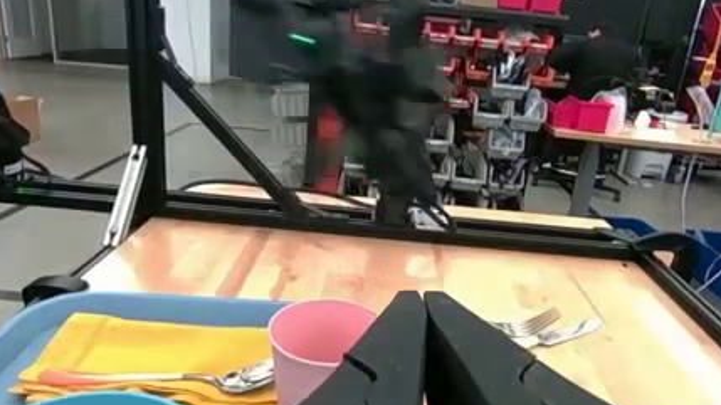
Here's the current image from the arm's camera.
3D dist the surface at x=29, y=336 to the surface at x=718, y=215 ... 3.78 m.
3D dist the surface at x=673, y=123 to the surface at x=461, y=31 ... 1.12 m.
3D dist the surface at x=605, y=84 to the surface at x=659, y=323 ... 1.95 m.
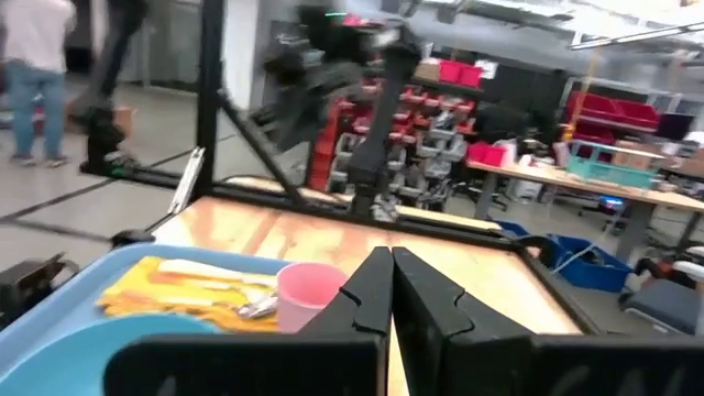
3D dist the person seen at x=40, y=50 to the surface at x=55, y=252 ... 1.69 m.
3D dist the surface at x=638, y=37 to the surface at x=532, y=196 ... 2.34 m.
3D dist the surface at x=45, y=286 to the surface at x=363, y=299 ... 0.47 m.
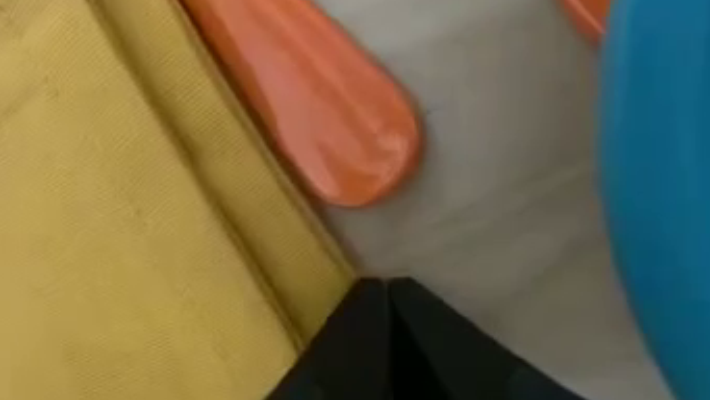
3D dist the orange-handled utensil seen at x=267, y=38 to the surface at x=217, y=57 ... 0.01 m.
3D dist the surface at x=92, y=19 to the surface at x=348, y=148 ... 0.04 m.
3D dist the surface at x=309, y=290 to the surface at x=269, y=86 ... 0.03 m.
